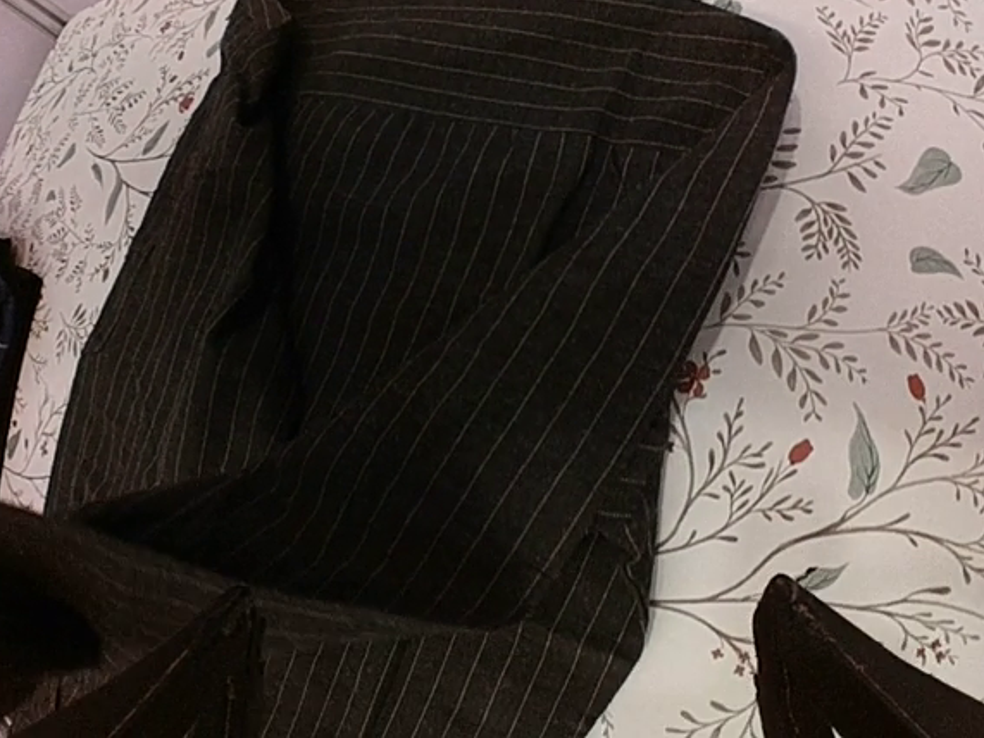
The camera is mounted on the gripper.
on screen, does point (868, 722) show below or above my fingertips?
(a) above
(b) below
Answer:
(b)
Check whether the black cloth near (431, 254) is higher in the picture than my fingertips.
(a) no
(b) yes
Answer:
(b)
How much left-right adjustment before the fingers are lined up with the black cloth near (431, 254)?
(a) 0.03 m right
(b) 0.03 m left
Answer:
(b)
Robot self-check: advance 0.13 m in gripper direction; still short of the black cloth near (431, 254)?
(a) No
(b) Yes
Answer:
(b)
